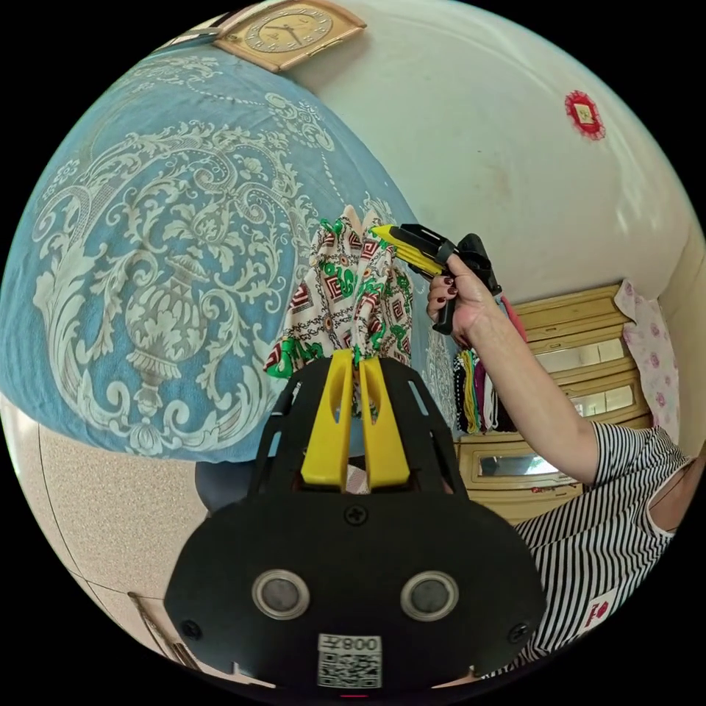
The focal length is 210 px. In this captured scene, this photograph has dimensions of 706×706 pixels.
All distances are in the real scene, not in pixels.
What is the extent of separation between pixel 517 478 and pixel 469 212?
2384 mm

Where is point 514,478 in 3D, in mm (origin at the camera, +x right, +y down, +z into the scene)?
(1621, 1202, 1501)

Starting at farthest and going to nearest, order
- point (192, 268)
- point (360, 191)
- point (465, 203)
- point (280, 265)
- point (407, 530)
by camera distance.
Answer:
point (465, 203) → point (360, 191) → point (280, 265) → point (192, 268) → point (407, 530)

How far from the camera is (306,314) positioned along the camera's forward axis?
0.979ft

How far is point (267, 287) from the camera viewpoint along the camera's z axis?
0.883ft

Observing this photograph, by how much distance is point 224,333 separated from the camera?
0.698ft

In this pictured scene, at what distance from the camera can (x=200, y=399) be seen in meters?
0.174

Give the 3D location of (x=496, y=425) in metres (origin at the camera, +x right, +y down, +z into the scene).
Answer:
(1.084, 0.503, 1.316)

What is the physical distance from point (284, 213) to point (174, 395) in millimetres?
339

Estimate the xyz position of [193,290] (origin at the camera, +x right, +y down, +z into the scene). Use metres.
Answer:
(-0.182, -0.078, 0.185)

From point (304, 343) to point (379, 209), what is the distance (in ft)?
2.326

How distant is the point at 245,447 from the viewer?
8.35 inches

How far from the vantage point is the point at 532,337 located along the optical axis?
66.13 inches

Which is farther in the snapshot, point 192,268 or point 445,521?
point 192,268

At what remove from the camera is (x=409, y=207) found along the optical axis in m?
1.085

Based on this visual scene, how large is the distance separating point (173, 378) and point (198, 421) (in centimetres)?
5.0

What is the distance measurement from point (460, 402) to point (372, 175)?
127.4 centimetres

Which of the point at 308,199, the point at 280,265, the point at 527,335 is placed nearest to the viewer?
the point at 280,265

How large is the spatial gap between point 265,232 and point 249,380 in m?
0.233

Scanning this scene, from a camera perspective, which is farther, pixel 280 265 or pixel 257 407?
pixel 280 265

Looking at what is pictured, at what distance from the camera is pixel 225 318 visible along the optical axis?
0.215 m

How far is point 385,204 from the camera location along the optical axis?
2.417 feet
